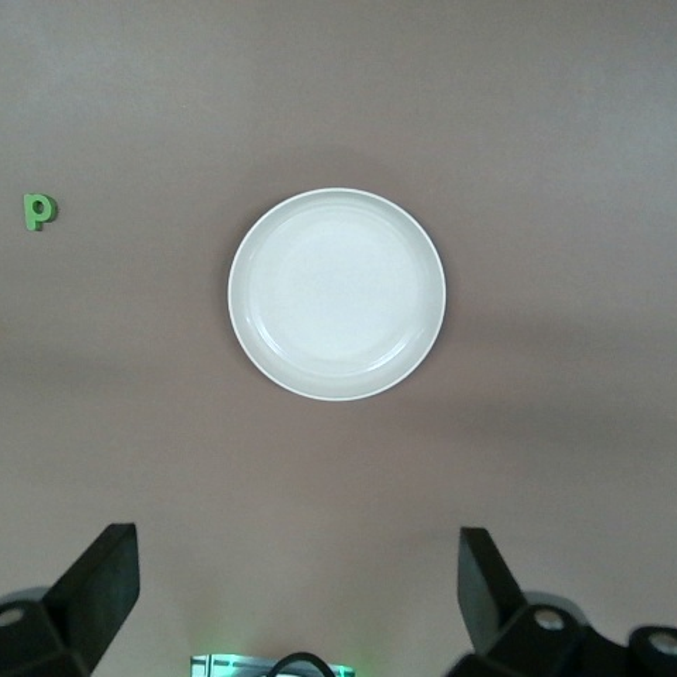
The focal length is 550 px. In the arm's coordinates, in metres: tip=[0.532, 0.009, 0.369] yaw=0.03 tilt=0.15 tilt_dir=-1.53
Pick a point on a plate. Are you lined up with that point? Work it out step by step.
Plate: pixel (337, 278)
Where the gripper would land: (323, 302)
Error right in the picture ~ 0.015 m
Error up in the picture ~ 0.022 m
Picture right, in the arm's axes = (cos(yaw), sin(yaw)) = (cos(0.03), sin(0.03)) = (1.000, 0.030)
Picture up, in the arm's axes = (-sin(yaw), cos(yaw)) = (-0.030, 1.000)
Move = error right * picture right + error up * picture up = 0.015 * (1.000, 0.030) + 0.022 * (-0.030, 1.000) = (0.014, 0.022) m
New position = tip + move = (0.532, 0.009) + (0.014, 0.022) = (0.546, 0.031) m
Length of the move = sqrt(0.014**2 + 0.022**2) = 0.026 m
Lined up (within 0.02 m)? 0.026 >= 0.02, so no
